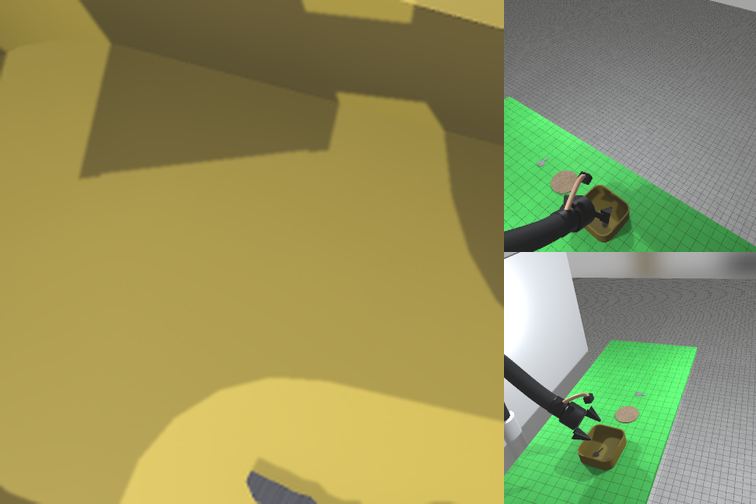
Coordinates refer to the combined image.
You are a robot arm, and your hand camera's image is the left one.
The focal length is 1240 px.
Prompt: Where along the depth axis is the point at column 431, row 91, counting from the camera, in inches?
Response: 8 inches.

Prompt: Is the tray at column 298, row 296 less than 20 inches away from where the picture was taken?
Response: Yep.

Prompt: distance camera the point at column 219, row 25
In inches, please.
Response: 8 inches.

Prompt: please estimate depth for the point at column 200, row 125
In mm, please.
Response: 224 millimeters.

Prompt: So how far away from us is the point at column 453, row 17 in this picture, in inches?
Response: 7 inches.

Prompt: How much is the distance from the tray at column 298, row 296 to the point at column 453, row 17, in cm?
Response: 6 centimeters.

